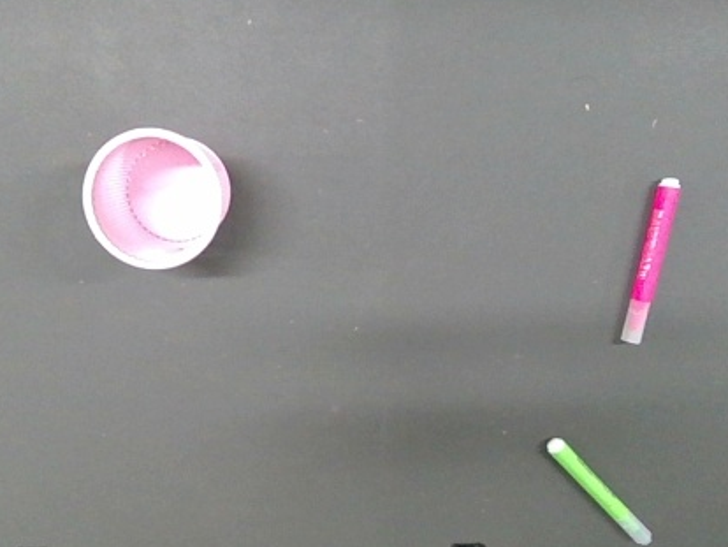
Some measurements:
Q: How far away from the viewer does the spot at (x=211, y=479) sit? (Unit: mm)
A: 575
Q: The spot at (x=211, y=479) from the spot at (x=62, y=523), distance? (Unit: mm)
A: 143
Q: How far back from the lens is the spot at (x=23, y=419)? (Unit: mm)
A: 550
Q: Report the depth value at the spot at (x=62, y=523). (Unit: mm)
A: 570
Q: Find the distance between the spot at (x=593, y=248) and the camera. (Unit: mm)
A: 570
Q: Determine whether the spot at (x=570, y=224) is located at a distance greater than 280 millimeters from the camera. Reply YES or NO.
A: YES
Q: Need depth of the spot at (x=57, y=301) from the camera. (Unit: mm)
A: 536
